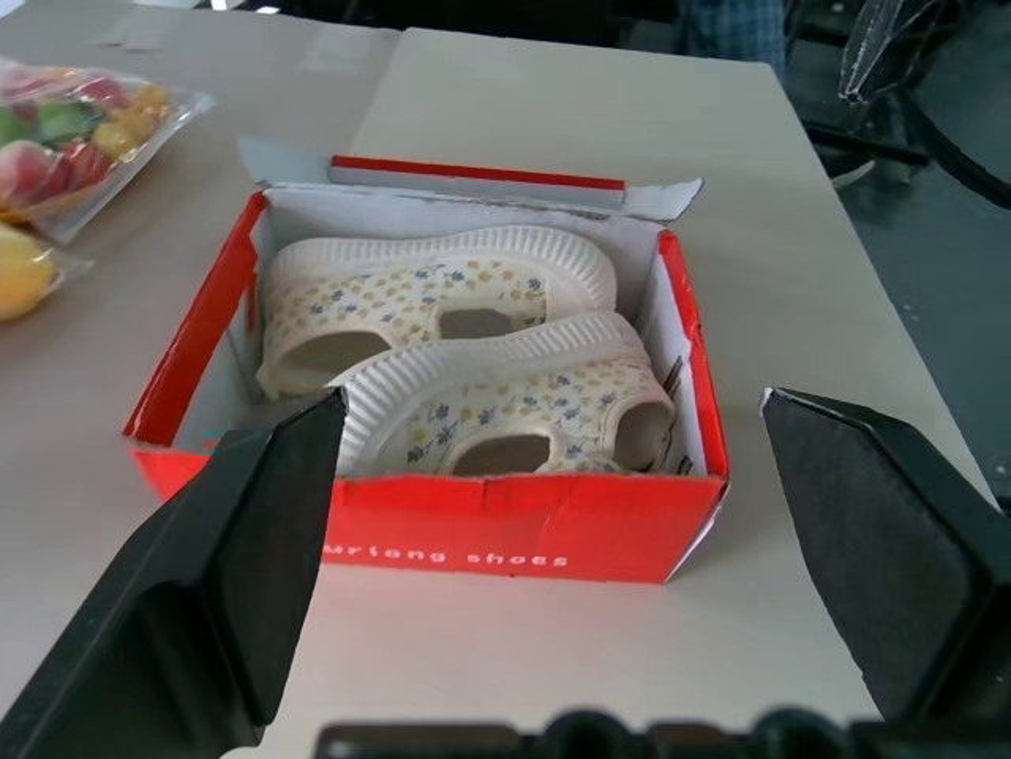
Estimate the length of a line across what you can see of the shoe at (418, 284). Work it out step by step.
Real span ≈ 14.9 cm
Opposite edges: (266, 327), (585, 239)
Span in pixels = √((585 - 266)² + (327 - 239)²) = 331 px
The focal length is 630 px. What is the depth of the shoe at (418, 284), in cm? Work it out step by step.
Distance from the camera = focal length × real span / span in pixels = 630 × 14.9 / 331 = 28.4 cm
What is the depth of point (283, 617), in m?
0.075
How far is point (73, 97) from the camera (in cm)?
35.9
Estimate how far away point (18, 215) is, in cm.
32.1
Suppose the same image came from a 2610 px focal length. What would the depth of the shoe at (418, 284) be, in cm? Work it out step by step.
Distance from the camera = focal length × real span / span in pixels = 2610 × 14.9 / 331 = 117.5 cm
